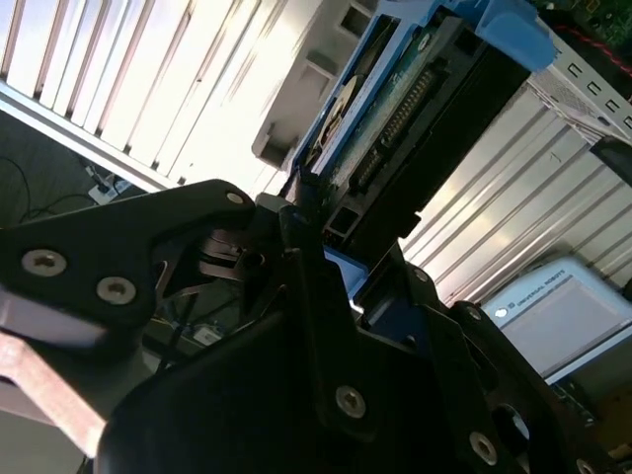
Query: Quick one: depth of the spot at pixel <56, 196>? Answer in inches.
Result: 59.0 in.
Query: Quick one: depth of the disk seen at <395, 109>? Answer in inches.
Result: 4.6 in.
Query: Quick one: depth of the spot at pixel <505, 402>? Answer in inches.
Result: 4.0 in.
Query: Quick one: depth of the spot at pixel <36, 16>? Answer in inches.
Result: 17.2 in.
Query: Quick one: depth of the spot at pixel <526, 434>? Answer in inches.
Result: 3.8 in.
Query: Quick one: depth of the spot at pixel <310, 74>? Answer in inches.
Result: 17.4 in.
